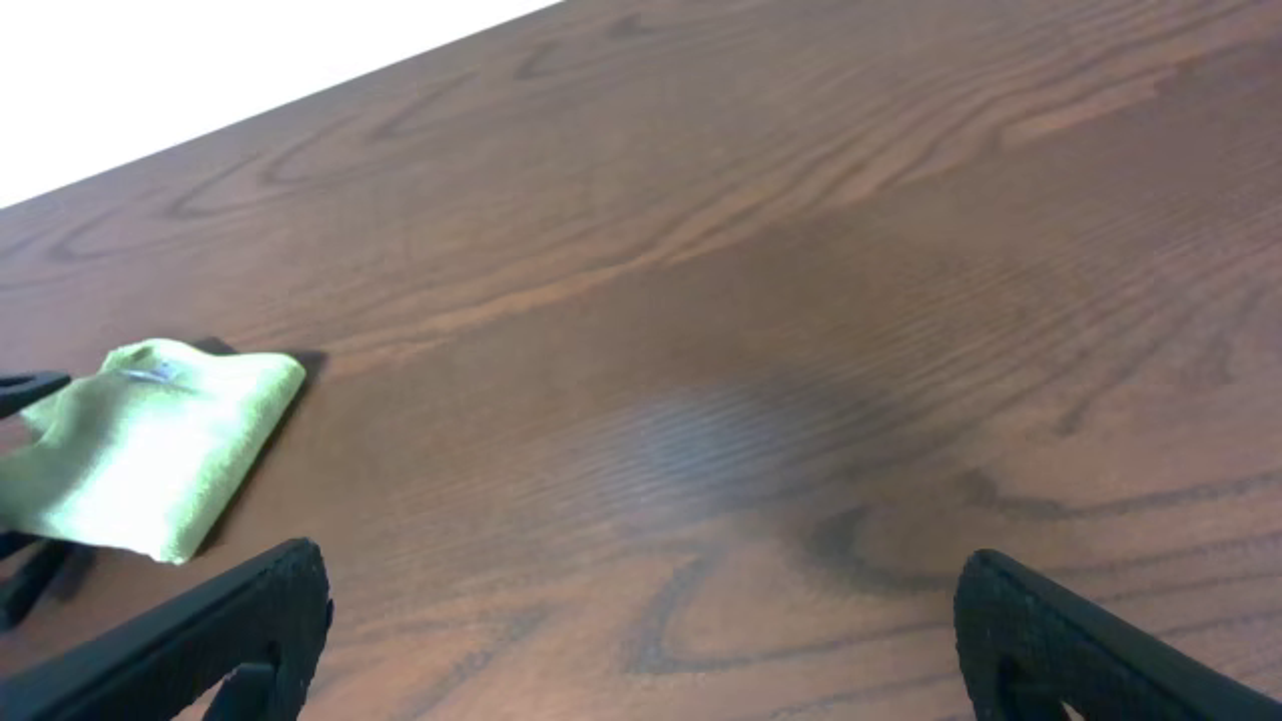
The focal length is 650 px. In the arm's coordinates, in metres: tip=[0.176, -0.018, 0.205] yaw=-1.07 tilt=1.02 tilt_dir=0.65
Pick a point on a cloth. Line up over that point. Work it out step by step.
Cloth: pixel (123, 481)
Where the gripper would land: (758, 714)
Error right in the image ~ -0.334 m
Error up in the image ~ 0.113 m
Image right, in the arm's axes = (cos(yaw), sin(yaw)) = (cos(-1.07), sin(-1.07)) = (0.480, -0.877)
Image up, in the arm's axes = (-sin(yaw), cos(yaw)) = (0.877, 0.480)
Move = error right * image right + error up * image up = -0.334 * (0.480, -0.877) + 0.113 * (0.877, 0.480) = (-0.061, 0.347) m
Target = tip + move = (0.176, -0.018) + (-0.061, 0.347) = (0.115, 0.329) m
Distance to move = sqrt((-0.061)**2 + 0.347**2) = 0.352 m
Already lined up (within 0.02 m)? 0.352 >= 0.02, so no
